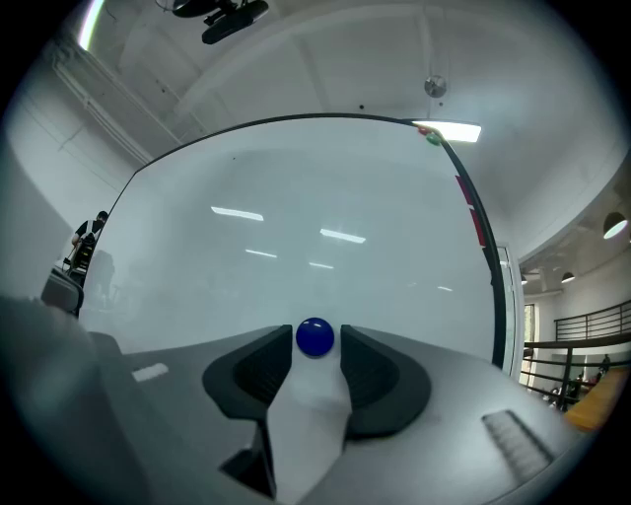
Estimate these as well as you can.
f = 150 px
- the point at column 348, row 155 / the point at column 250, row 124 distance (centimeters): 26.8
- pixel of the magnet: column 314, row 338
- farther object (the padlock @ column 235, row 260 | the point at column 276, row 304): Padlock not visible
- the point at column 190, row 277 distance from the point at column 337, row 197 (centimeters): 19.0
